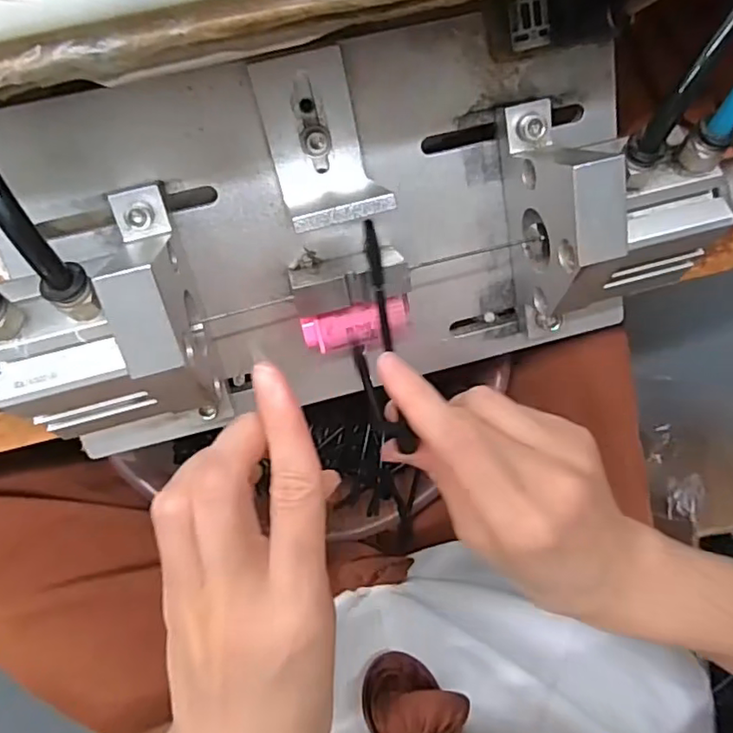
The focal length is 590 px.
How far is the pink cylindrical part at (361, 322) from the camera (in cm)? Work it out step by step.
Edge pixels: (302, 338), (408, 315)
Actual size ~ 4.8 cm
Size in pixels = sqrt((408 - 302)**2 + (338 - 315)**2) = 108 px
Distance = focal length * actual size / size in pixels = 590 * 4.8 / 108 = 26.2 cm
